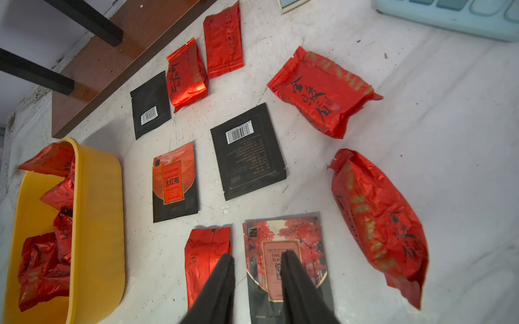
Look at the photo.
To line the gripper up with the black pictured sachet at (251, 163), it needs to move 0.3 inches left.
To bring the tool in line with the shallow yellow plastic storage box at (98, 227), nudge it left.
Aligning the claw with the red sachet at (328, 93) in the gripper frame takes 2.6 inches right and 2.5 inches up.
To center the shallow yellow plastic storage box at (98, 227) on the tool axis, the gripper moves 8.1 inches left and 3.6 inches down.
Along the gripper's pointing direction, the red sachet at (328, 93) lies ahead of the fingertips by 4.5 inches.
